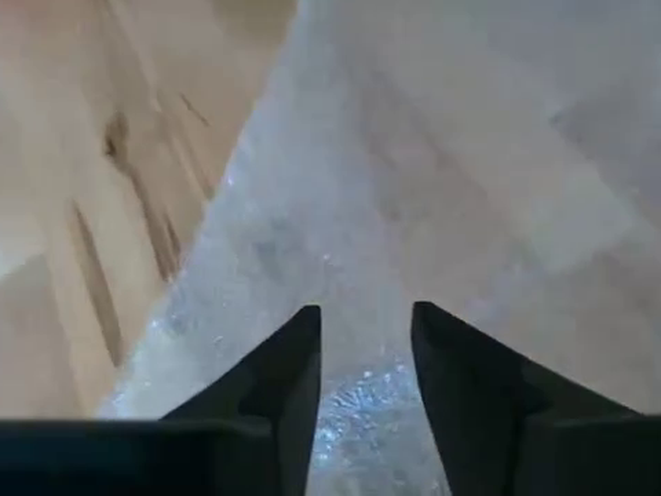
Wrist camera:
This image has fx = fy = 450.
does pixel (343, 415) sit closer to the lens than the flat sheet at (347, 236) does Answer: yes
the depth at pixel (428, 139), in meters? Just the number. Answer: 0.189
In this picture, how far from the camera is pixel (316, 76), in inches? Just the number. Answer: 8.6
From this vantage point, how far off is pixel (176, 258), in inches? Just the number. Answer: 7.8
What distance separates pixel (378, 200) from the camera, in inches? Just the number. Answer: 7.3
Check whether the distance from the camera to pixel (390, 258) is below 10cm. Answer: no
